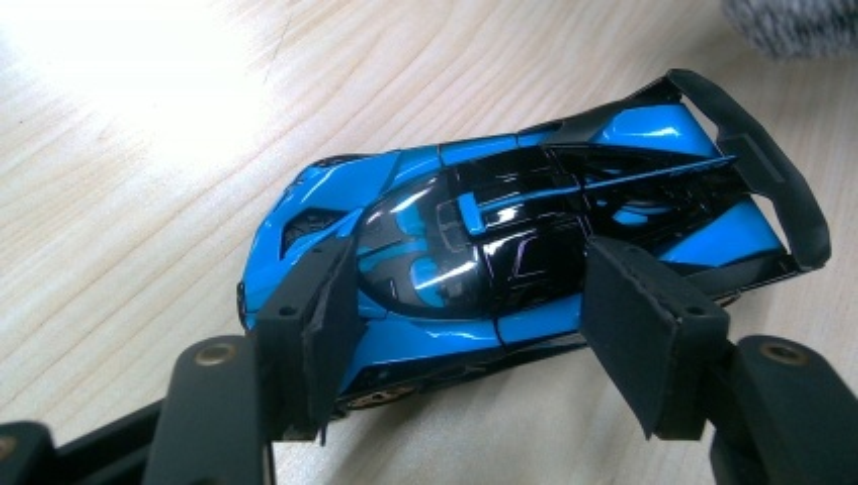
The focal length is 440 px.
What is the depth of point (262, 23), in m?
0.190
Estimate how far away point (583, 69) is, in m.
0.180
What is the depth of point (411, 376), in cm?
8.6
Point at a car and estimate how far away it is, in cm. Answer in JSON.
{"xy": [468, 217], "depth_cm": 9.3}
